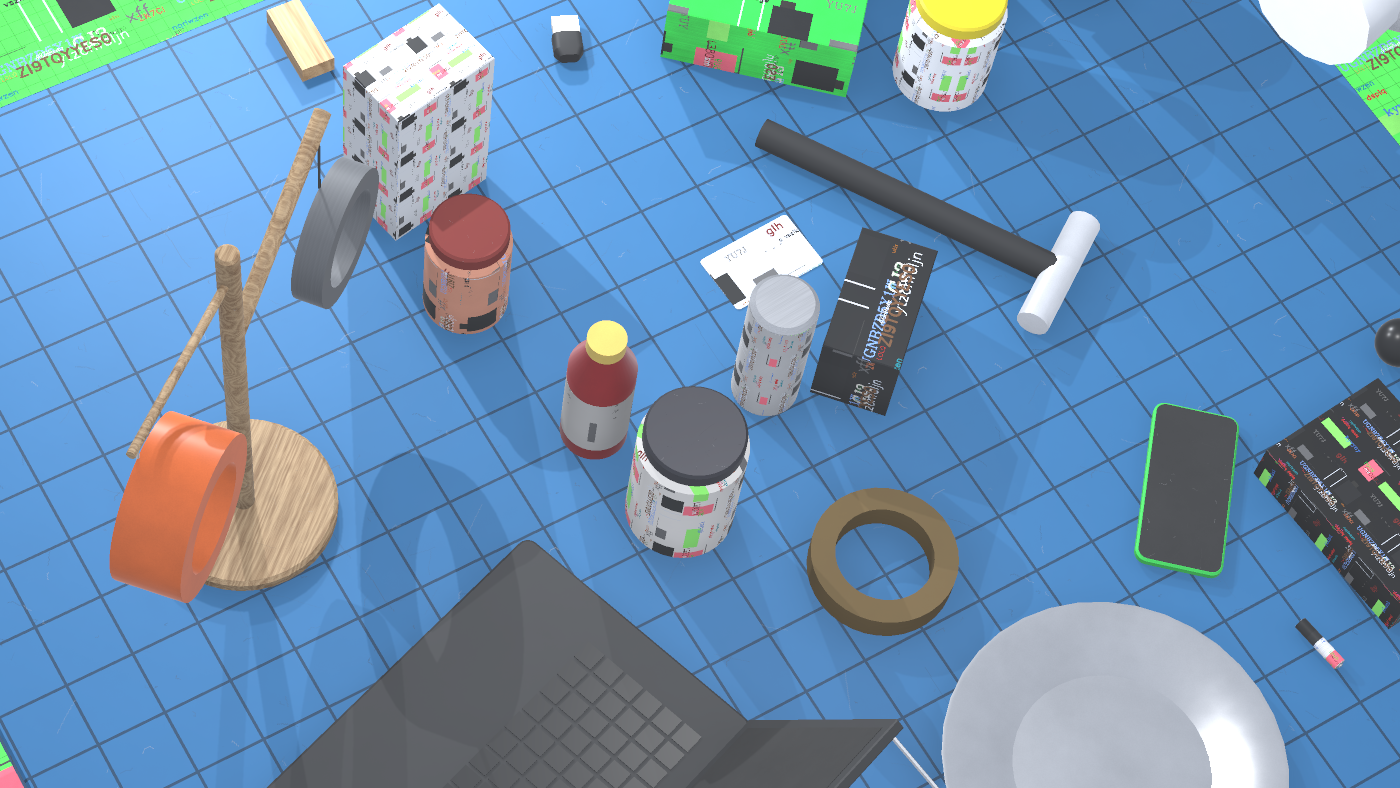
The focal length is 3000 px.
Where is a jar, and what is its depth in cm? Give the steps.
Location: (687, 472)
Endpoints: (633, 458), (741, 485)
Apparent size = √((741 − 633)² + (485 − 458)²) = 111 px
Real size ≈ 8.2 cm
Distance from the camera = focal length × real size ÷ apparent size = 3000 × 8.2 ÷ 111 = 221.6 cm
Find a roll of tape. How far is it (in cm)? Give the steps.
Location: (178, 506)
Endpoints: (149, 590), (205, 422)
Apparent size = √((205 − 149)² + (590 − 422)²) = 177 px
Real size ≈ 11.2 cm
Distance from the camera = focal length × real size ÷ apparent size = 3000 × 11.2 ÷ 177 = 189.8 cm
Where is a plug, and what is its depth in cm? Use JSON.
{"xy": [566, 38], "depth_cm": 247.4}
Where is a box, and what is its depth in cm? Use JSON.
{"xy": [419, 117], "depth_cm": 225.6}
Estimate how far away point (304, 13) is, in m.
2.461
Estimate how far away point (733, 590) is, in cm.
226.5
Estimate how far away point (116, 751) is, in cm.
215.3
